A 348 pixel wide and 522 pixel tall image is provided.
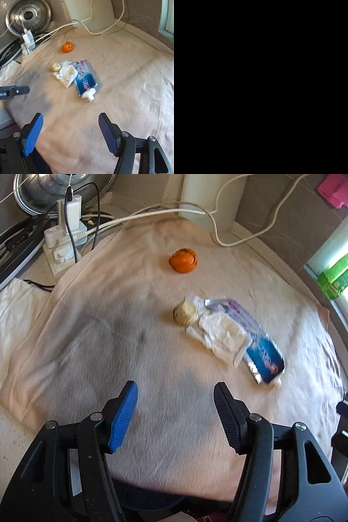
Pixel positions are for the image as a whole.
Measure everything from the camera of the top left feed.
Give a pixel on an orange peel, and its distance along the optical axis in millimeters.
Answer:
(67, 47), 348 millimeters

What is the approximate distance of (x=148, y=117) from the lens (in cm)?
18.8

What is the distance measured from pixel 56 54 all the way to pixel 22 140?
35.2 cm

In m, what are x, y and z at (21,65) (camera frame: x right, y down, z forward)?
(-0.271, -0.092, 0.349)

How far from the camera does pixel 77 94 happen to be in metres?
0.25

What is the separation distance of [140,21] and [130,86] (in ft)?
1.20

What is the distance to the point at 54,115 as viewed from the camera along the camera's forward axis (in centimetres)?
22.2

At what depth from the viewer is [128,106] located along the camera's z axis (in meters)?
0.21

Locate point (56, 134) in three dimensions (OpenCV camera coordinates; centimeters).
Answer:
(-6.3, 10.4, 19.2)

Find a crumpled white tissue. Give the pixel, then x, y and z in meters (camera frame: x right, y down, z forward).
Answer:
[67, 75], at (-0.054, -0.033, 0.275)

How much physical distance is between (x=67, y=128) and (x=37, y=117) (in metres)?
0.12

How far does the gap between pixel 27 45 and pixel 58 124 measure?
37.5 centimetres

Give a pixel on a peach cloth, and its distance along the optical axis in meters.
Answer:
[130, 85], 0.245 meters

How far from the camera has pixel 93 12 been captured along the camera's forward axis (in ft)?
1.33

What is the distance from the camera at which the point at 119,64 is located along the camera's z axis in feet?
0.98

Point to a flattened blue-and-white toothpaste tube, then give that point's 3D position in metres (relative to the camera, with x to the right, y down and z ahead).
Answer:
(86, 81), at (-0.002, -0.013, 0.249)

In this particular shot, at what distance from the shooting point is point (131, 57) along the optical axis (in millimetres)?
311

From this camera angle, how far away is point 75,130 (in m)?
0.19

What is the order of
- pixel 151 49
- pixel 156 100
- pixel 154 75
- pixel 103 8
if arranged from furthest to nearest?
pixel 103 8 → pixel 151 49 → pixel 154 75 → pixel 156 100

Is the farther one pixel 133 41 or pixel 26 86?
pixel 133 41

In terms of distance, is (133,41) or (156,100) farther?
(133,41)
